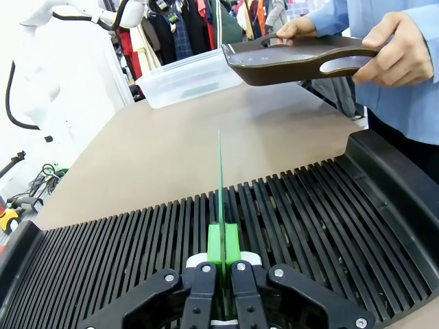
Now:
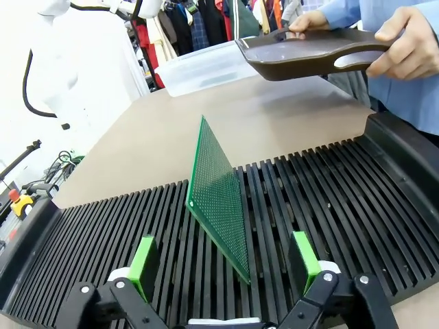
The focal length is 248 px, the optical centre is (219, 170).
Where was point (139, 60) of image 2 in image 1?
[123, 68]
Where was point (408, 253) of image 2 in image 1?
[385, 283]
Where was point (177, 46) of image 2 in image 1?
[160, 54]
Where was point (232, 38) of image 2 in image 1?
[216, 46]
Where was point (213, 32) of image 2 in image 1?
[196, 39]
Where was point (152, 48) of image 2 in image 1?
[135, 56]
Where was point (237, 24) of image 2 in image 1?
[220, 31]
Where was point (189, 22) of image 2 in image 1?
[172, 30]
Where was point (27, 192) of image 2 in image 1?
[12, 206]
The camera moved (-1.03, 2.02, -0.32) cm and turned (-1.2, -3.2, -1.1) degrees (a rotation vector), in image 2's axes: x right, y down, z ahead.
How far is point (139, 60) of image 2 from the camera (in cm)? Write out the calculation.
Same point in image 1: (123, 68)
Lens distortion: too large to triangulate
Estimated depth ≈ 236.7 cm
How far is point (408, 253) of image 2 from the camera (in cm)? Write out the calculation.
Same point in image 1: (385, 283)
Lens distortion: too large to triangulate
Estimated depth ≈ 12.8 cm
